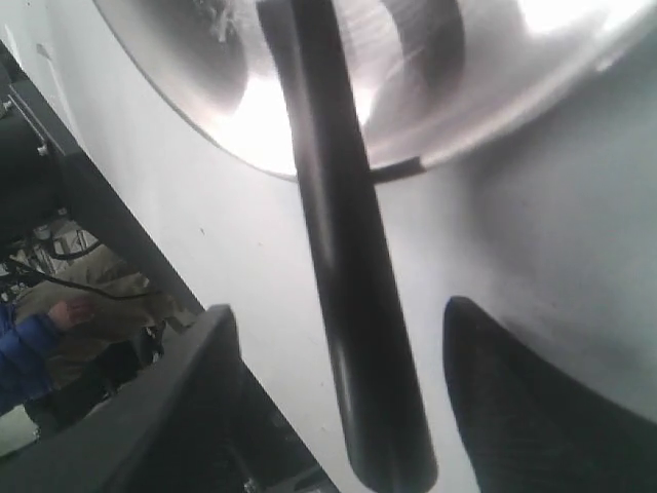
(1) closest to cam between point (308, 311) and point (408, 71)?
Solution: point (408, 71)
(2) Would you say point (369, 23) lies more than 6.4 cm from where the camera is?
Solution: yep
(3) Find the distance between point (137, 428) and the camera. Report lengths in cm.
Solution: 7.3
(4) Estimate depth: point (493, 376). Report lengths in cm.
Solution: 8.7
(5) What is the depth value of point (356, 357) (cm)?
Solution: 10.1
(6) For this image, is point (132, 144) less than 50 cm away from the camera?
Solution: yep
